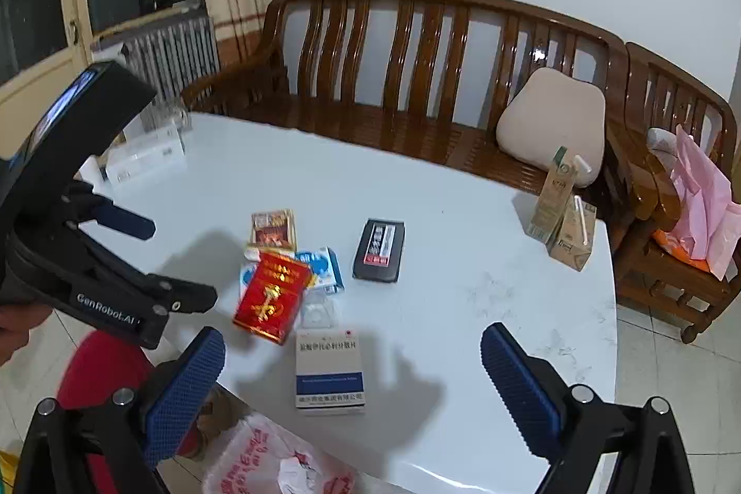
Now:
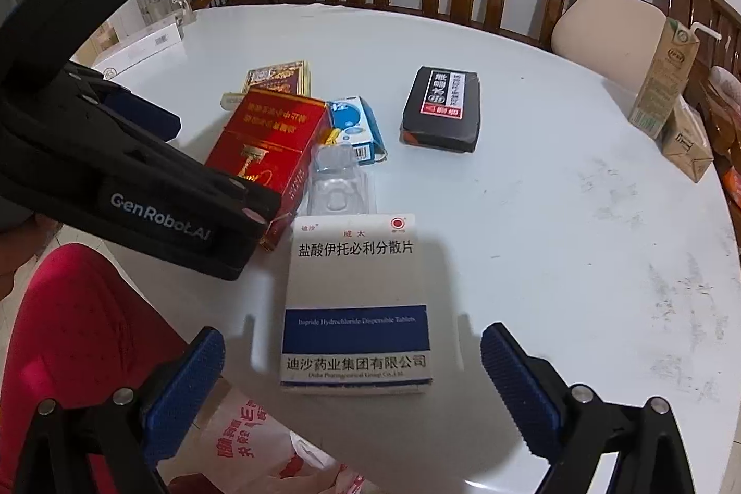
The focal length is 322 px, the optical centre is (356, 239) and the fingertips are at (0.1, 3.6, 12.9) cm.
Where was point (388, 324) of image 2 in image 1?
[343, 381]
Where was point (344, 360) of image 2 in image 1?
[324, 397]
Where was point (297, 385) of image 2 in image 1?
[304, 408]
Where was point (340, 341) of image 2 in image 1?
[322, 388]
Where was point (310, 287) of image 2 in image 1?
[306, 365]
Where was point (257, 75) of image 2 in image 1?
[258, 220]
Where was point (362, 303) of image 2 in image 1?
[331, 371]
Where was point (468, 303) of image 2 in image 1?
[386, 371]
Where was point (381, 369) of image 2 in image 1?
[341, 400]
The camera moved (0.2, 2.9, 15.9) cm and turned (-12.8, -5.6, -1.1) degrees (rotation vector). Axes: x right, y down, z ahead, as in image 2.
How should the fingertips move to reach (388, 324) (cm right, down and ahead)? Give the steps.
Same point in image 1: (343, 381)
Lens distortion: too large to triangulate
Depth ≈ 12.6 cm
Right of the camera = (x − centre x) × depth / focal length = (388 − 356) × 12.6 / 322 = 1.3 cm
Down from the camera = (y − centre y) × depth / focal length = (324 − 239) × 12.6 / 322 = 3.3 cm
Offset = (right, down, depth) − fingertips = (1.3, 3.3, 12.6) − (0.1, 3.6, 12.9) = (1.2, -0.3, -0.3) cm
Between the fingers? yes
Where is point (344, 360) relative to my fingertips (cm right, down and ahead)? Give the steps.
Same point in image 1: (324, 397)
Lens distortion: too large to triangulate
Depth ≈ 11.9 cm
Right of the camera ≈ -0.5 cm
Down from the camera ≈ 4.7 cm
Offset = (right, down, depth) − fingertips = (-0.5, 4.7, 11.9) − (0.1, 3.6, 12.9) = (-0.6, 1.1, -1.0) cm
Between the fingers? yes
